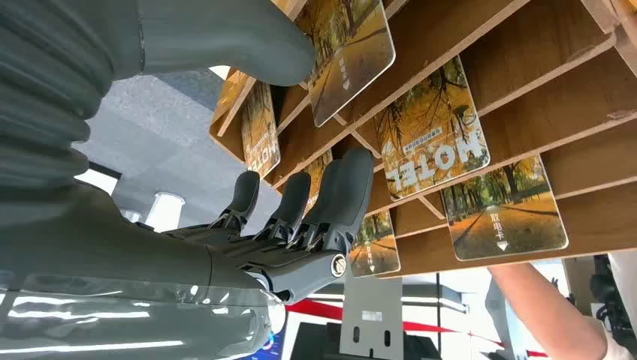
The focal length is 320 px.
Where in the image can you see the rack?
[526,82]

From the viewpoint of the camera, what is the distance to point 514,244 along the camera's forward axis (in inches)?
6.12
